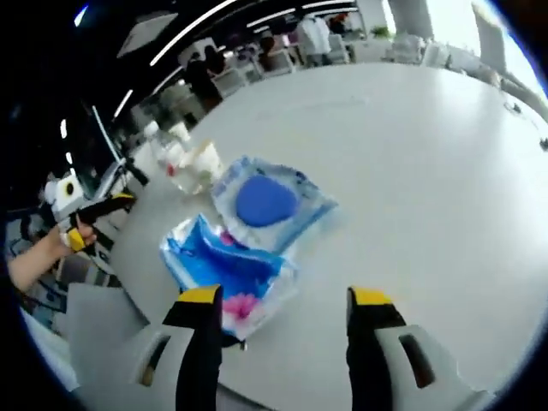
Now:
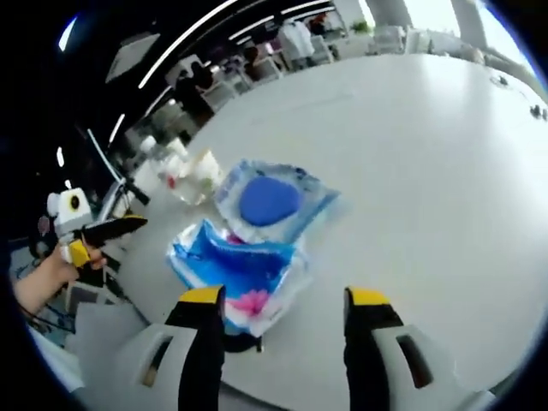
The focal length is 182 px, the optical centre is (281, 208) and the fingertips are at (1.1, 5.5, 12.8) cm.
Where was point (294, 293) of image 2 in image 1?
[280, 302]
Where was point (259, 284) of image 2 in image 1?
[248, 288]
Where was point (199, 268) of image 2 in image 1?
[191, 266]
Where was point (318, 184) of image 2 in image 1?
[316, 192]
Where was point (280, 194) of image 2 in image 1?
[278, 197]
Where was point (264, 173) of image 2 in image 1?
[264, 172]
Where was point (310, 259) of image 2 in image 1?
[300, 268]
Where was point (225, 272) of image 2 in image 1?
[217, 273]
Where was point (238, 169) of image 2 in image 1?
[238, 165]
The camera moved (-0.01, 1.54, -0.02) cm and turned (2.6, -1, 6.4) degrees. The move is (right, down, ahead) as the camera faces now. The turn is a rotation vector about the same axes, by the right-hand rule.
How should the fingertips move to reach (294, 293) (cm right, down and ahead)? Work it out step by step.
Match in image 1: (280, 302)
Lens distortion: too large to triangulate
Depth ≈ 13.0 cm
Right of the camera ≈ 0.9 cm
Down from the camera ≈ 6.6 cm
Offset = (right, down, depth) − fingertips = (0.9, 6.6, 13.0) − (1.1, 5.5, 12.8) = (-0.2, 1.1, 0.2) cm
Is that point where the fingertips would close? maybe
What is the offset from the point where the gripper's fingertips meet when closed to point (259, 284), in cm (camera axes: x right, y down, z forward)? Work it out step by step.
Match in image 1: (248, 288)
Lens distortion: too large to triangulate
Depth ≈ 13.6 cm
Right of the camera ≈ -1.8 cm
Down from the camera ≈ 6.1 cm
Offset = (right, down, depth) − fingertips = (-1.8, 6.1, 13.6) − (1.1, 5.5, 12.8) = (-2.9, 0.6, 0.8) cm
Is that point where the fingertips would close? maybe
